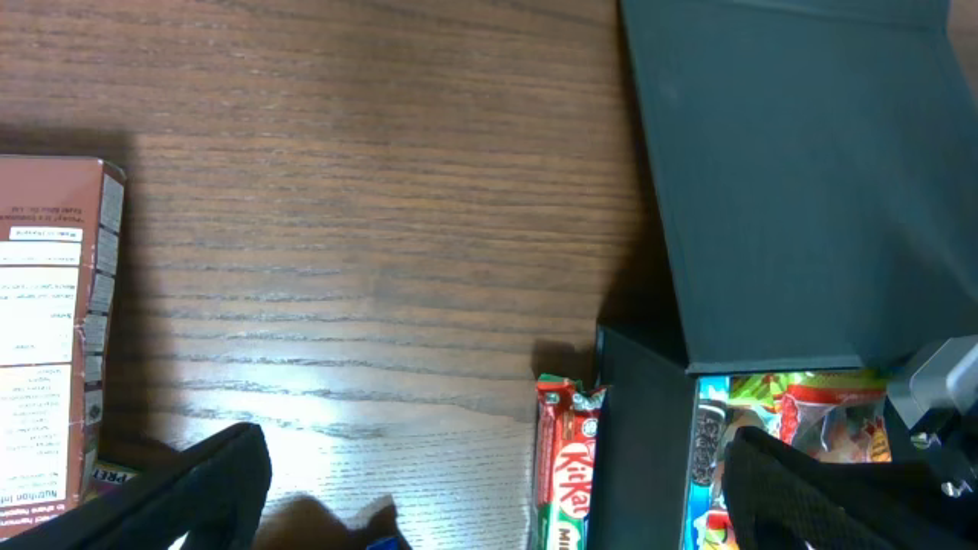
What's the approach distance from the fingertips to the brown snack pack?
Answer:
Around 10.0 cm to go.
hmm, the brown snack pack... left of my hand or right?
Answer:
For the brown snack pack, it's left.
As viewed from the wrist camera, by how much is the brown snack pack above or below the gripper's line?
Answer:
About 2.2 cm up.
